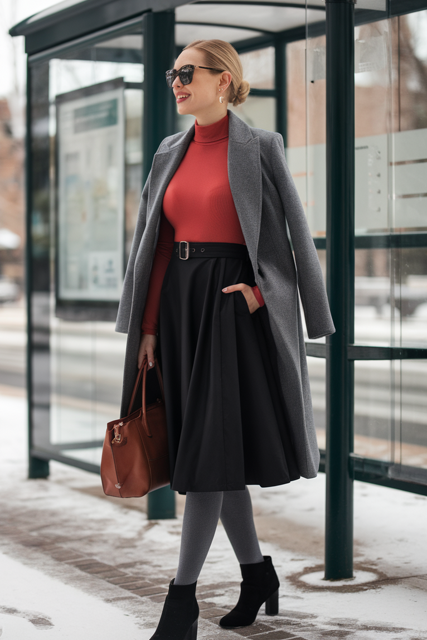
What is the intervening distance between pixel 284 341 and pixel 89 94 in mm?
3262

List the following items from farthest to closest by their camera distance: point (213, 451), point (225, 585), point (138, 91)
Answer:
point (138, 91) > point (225, 585) > point (213, 451)

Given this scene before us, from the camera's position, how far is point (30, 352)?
6197mm

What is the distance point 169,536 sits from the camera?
4.58 m

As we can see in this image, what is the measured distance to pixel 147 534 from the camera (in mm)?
4624

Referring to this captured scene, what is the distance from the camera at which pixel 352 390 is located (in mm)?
3902

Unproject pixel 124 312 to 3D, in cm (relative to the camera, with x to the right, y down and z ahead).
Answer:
(-32, -3, 326)

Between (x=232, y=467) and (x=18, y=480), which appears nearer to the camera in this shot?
(x=232, y=467)

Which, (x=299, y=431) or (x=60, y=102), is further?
(x=60, y=102)

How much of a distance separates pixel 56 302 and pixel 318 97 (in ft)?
8.50

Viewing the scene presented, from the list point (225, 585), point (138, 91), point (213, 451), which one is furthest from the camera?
point (138, 91)

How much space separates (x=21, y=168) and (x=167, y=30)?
36.4 meters

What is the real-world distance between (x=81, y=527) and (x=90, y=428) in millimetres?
1148

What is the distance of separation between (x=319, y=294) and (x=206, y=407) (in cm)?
55

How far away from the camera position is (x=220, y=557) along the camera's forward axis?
4219 mm

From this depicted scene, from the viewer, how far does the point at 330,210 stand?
387cm

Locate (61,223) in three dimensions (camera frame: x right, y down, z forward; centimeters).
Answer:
(-102, -64, 607)

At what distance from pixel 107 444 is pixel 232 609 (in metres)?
0.88

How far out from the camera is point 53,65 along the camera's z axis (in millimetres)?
6018

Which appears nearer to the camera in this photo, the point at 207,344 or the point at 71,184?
the point at 207,344

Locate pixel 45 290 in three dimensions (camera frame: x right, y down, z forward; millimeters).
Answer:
(-1139, -202, 6170)

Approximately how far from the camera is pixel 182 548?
3033 mm

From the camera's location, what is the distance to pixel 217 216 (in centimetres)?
305
